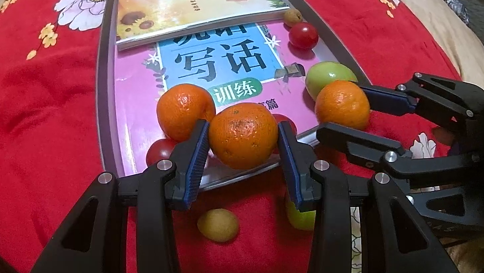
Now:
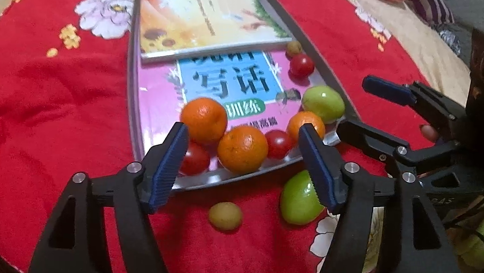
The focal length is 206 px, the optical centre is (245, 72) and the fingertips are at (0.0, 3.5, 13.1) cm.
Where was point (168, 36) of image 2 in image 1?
[147, 18]
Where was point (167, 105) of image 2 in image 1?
[146, 95]
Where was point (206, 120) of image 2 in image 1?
[188, 109]
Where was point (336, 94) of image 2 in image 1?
[347, 70]
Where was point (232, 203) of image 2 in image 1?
[226, 210]
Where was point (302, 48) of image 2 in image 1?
[302, 16]
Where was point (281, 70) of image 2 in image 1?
[280, 43]
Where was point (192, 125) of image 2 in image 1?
[171, 118]
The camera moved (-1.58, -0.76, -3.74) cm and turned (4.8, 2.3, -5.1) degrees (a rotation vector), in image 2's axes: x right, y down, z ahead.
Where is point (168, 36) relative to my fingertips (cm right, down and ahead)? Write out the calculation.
In image 1: (147, 18)
Lens distortion: too large to triangulate
Depth ≈ 23.9 cm
Right of the camera ≈ -9.5 cm
Down from the camera ≈ -4.4 cm
Offset = (right, down, depth) − fingertips = (-9.5, -4.4, 23.9) − (0.0, 3.5, 13.1) = (-9.5, -7.9, 10.8) cm
Would closing now pinch that exact spot? no
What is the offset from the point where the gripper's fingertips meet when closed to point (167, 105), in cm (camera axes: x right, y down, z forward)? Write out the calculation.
In image 1: (146, 95)
Lens distortion: too large to triangulate
Depth ≈ 19.3 cm
Right of the camera ≈ -7.8 cm
Down from the camera ≈ 3.2 cm
Offset = (right, down, depth) − fingertips = (-7.8, 3.2, 19.3) − (0.0, 3.5, 13.1) = (-7.8, -0.3, 6.2) cm
Would closing now pinch that exact spot? no
